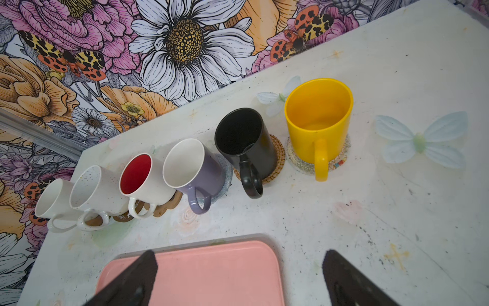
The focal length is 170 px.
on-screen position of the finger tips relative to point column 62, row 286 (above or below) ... above
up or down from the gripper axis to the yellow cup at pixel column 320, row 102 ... up
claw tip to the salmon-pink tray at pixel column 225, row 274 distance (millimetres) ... 217
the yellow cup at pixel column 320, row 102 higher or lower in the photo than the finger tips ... higher
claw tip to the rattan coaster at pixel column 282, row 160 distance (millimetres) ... 244
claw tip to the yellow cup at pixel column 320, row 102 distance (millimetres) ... 246
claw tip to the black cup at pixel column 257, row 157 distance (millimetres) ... 173
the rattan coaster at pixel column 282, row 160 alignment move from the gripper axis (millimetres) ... 84 right / 53 down
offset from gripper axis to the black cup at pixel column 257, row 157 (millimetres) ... 29 right / 23 down
